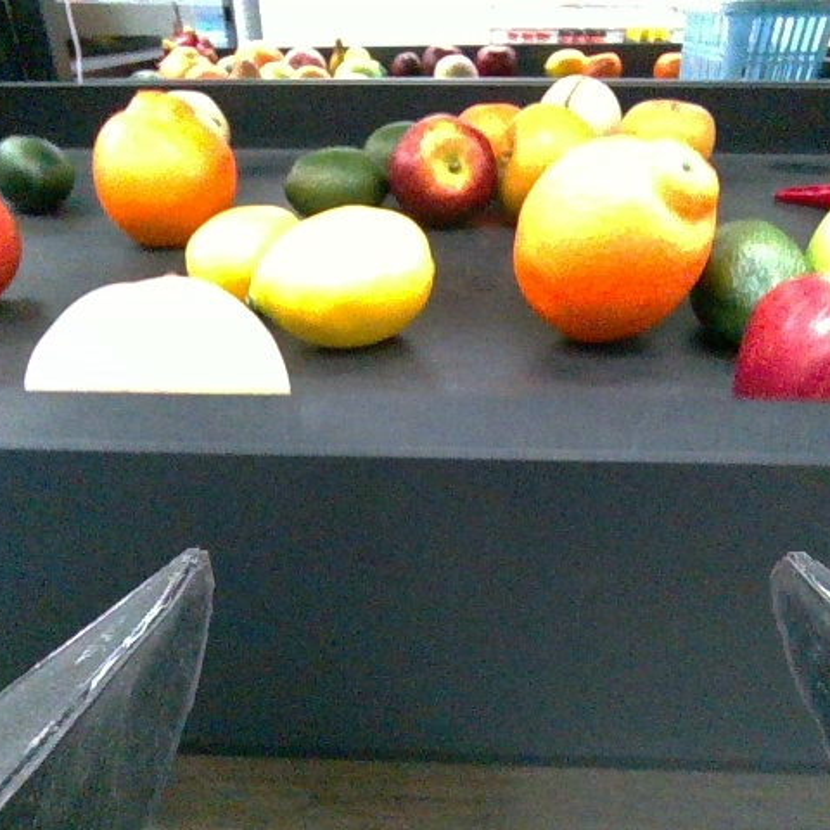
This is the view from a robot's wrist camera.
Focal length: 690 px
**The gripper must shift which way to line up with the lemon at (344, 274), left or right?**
left

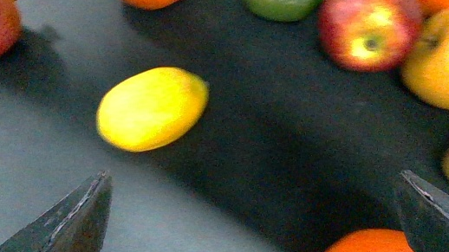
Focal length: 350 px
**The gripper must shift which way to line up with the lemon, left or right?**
left

